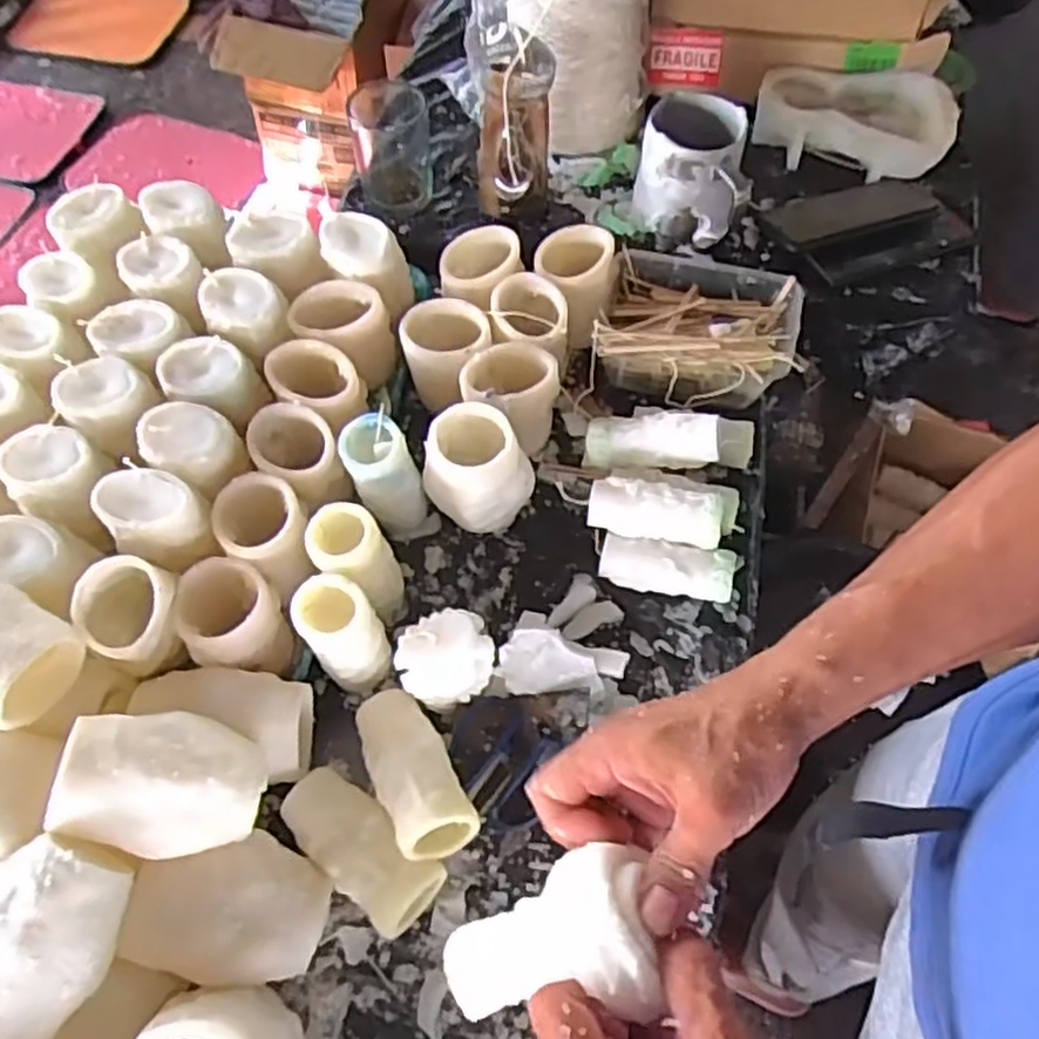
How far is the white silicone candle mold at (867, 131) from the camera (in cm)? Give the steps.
Edges: (755, 120), (958, 128)
Real span ≈ 19.9 cm
Span in pixels = √((958 − 755)² + (128 − 120)²) = 203 px
Focal length ≈ 810 px
Distance = focal length × real span ÷ span in pixels = 810 × 19.9 ÷ 203 = 79.4 cm
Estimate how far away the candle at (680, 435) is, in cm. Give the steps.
Edges: (585, 438), (753, 440)
Real span ≈ 13.6 cm
Span in pixels = √((753 − 585)² + (440 − 438)²) = 168 px
Distance = focal length × real span ÷ span in pixels = 810 × 13.6 ÷ 168 = 65.6 cm
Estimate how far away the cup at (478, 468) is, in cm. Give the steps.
Edges: (478, 402), (478, 534)
Real span ≈ 10.3 cm
Span in pixels = 534 − 402 = 132 px
Distance = focal length × real span ÷ span in pixels = 810 × 10.3 ÷ 132 = 63.2 cm
